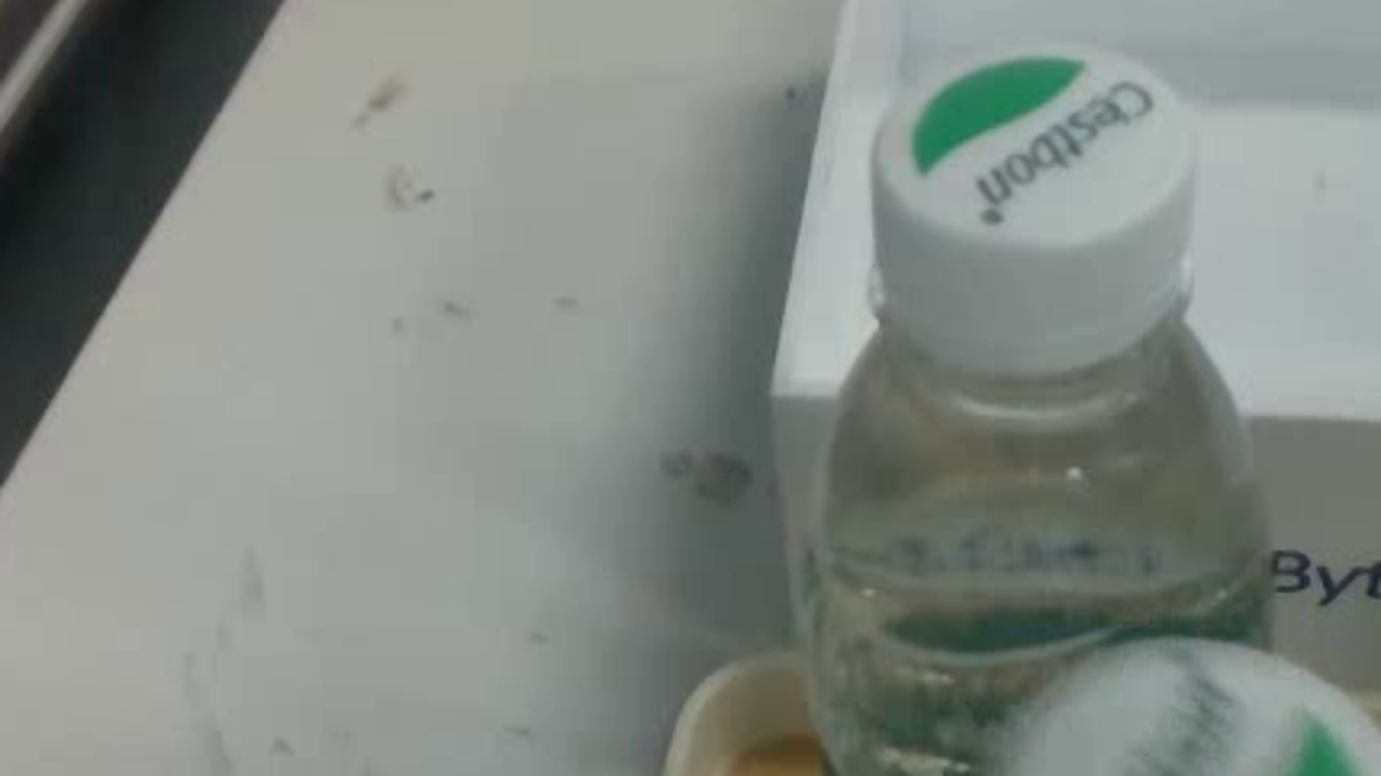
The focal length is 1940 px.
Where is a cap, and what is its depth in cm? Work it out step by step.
Position in the image: (1034, 172)
Edge pixels: (1033, 49), (1033, 371)
Size in pixels = 371 − 49 = 322 px
Physical size ≈ 3.3 cm
Depth = focal length × physical size ÷ size in pixels = 1940 × 3.3 ÷ 322 = 19.9 cm
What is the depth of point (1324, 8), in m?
0.474
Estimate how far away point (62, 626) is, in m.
0.413
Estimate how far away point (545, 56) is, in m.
0.512
